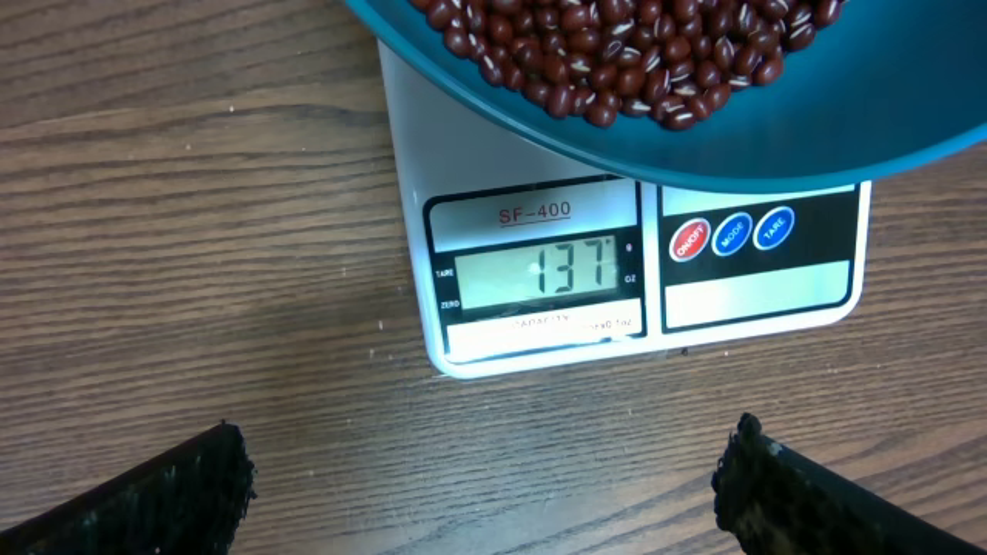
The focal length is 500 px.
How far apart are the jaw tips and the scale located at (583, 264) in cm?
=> 8.3
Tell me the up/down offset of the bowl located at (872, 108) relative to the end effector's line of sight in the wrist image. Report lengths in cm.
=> 5.9 up
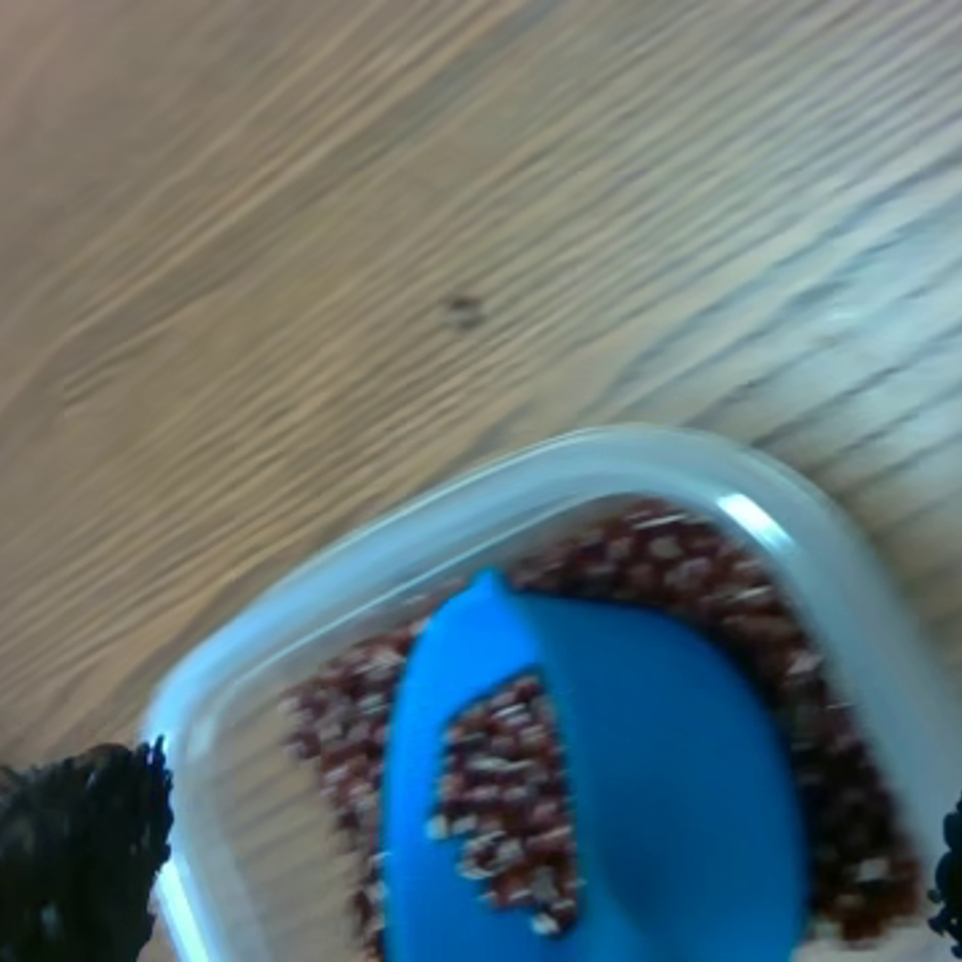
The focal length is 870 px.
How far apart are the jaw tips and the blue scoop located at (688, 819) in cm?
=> 5.1
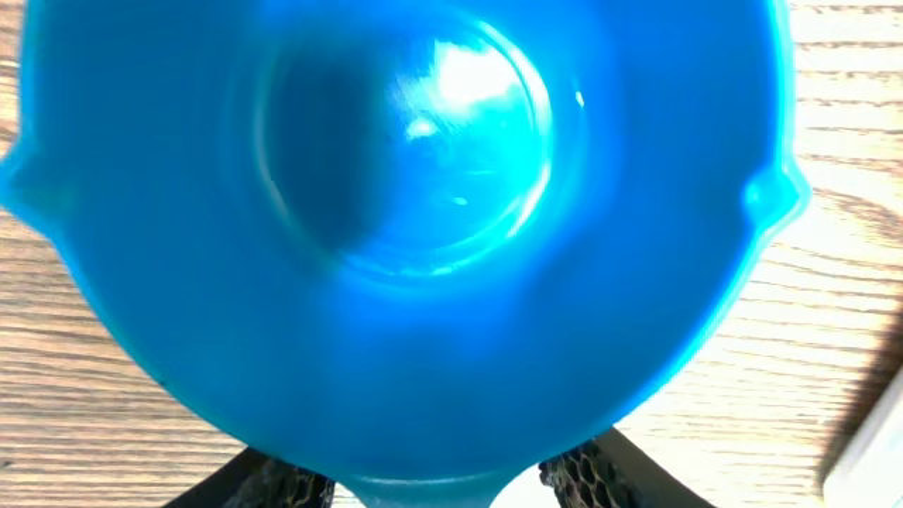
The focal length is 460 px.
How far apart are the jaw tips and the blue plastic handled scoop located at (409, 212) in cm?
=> 4.4
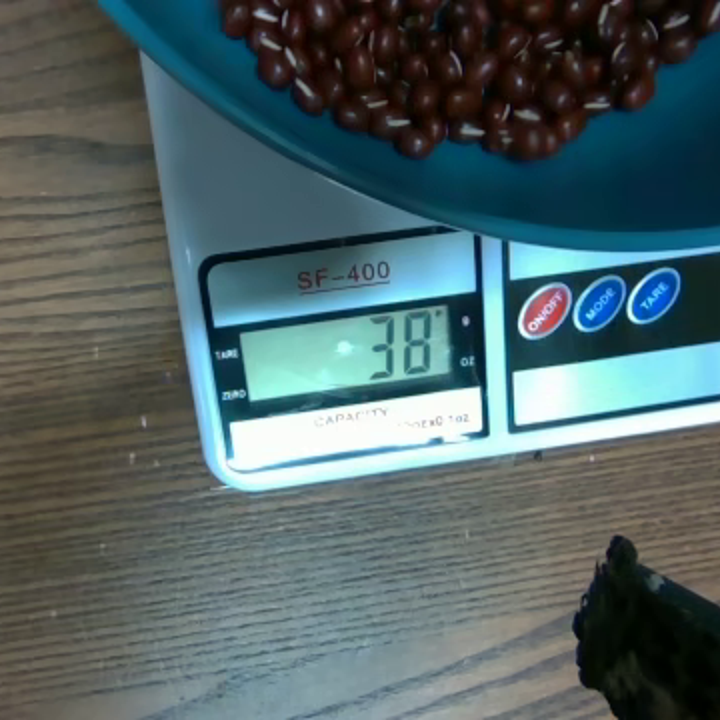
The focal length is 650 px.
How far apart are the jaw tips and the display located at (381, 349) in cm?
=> 8.0
